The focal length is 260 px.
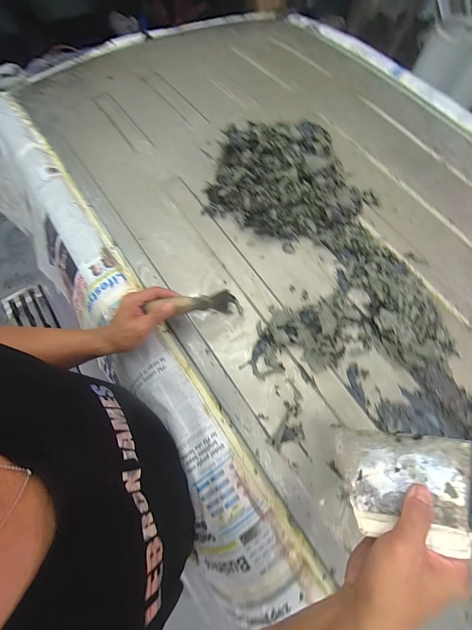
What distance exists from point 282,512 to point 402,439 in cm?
21.7

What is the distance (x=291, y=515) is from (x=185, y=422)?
0.208 meters

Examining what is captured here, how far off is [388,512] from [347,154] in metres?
0.697

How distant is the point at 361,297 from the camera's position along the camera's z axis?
47.6 cm

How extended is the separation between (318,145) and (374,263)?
27.3cm

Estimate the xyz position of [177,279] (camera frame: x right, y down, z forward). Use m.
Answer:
(-0.113, -0.071, 0.509)

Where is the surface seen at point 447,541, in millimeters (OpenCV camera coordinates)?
(194, 207, 239)

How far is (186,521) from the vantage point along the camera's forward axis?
0.470 meters

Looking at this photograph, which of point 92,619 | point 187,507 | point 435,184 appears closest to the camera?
point 92,619

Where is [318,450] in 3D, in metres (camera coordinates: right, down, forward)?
(0.131, 0.211, 0.410)

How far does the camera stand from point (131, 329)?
1.280 ft

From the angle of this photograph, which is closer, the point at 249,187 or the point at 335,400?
the point at 335,400

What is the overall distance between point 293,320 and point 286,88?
2.392 feet

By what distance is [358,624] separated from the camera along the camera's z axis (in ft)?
0.734

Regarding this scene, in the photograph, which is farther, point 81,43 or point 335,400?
point 81,43

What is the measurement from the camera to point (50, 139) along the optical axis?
2.225 feet

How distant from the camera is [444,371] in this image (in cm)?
43.7

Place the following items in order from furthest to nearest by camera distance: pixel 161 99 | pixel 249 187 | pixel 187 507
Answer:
pixel 161 99
pixel 249 187
pixel 187 507

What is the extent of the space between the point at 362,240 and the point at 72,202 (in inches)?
24.76

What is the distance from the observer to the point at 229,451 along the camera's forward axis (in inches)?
16.35

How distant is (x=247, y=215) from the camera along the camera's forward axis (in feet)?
1.715

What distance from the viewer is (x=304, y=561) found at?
375 millimetres

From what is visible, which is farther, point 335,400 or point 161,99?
point 161,99
